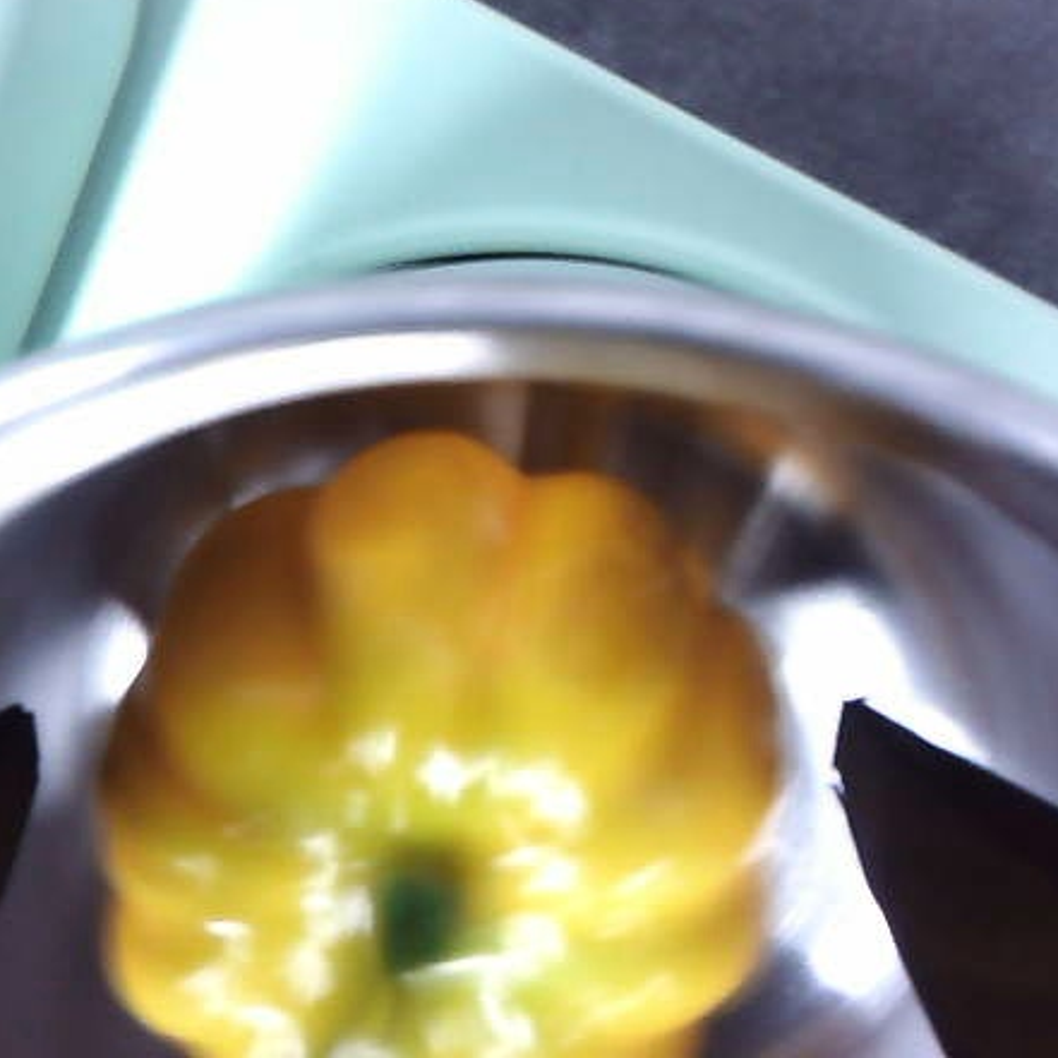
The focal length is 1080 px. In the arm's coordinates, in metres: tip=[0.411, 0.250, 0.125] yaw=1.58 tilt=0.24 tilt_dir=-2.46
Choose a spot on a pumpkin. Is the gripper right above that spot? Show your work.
Pumpkin: at (430, 864)
Going straight down, the gripper lands at: (442, 738)
Error right in the image: about 0.001 m
Error up in the image: about -0.007 m
Image right, in the arm's axes = (cos(yaw), sin(yaw)) = (cos(1.58), sin(1.58)) = (-0.009, 1.000)
Image up, in the arm's axes = (-sin(yaw), cos(yaw)) = (-1.000, -0.009)
Move = error right * image right + error up * image up = 0.001 * (-0.009, 1.000) + (-0.007) * (-1.000, -0.009) = (0.007, 0.001) m
New position = tip + move = (0.411, 0.250) + (0.007, 0.001) = (0.418, 0.251) m
Length of the move = sqrt(0.007^2 + 0.001^2) = 0.007 m
Lined up (within 0.02 m)? 0.007 < 0.02, so yes
